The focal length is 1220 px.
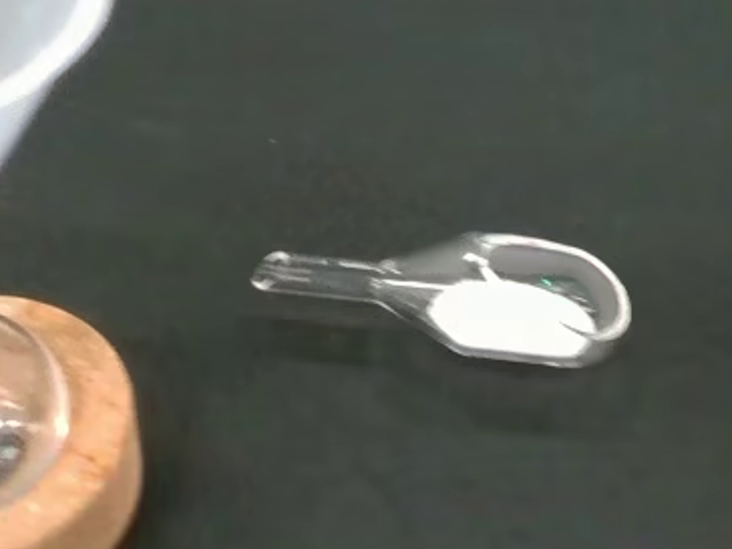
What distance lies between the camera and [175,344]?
34.7 cm

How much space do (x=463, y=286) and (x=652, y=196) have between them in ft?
0.280

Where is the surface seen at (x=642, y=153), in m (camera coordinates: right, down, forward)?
(0.094, -0.041, 0.413)

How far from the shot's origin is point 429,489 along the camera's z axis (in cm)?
32.3

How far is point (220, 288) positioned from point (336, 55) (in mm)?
115

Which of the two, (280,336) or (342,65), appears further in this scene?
(342,65)

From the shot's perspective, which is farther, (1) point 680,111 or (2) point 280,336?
(1) point 680,111

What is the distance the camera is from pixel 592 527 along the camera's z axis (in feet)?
1.046

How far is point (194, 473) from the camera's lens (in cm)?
32.1

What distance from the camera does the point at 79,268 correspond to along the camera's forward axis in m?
0.363

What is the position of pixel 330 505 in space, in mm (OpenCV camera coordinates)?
(-9, 59, 318)

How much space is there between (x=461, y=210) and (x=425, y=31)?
90 mm

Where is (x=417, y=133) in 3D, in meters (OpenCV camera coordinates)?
(0.017, -0.048, 0.411)

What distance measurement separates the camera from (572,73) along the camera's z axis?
438 mm

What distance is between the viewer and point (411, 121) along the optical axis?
41.5 cm

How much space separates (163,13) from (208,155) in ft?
0.248

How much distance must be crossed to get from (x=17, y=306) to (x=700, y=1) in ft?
0.959

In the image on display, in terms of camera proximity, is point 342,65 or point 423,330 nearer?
point 423,330

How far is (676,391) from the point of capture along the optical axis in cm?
34.9

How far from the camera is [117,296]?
14.05 inches
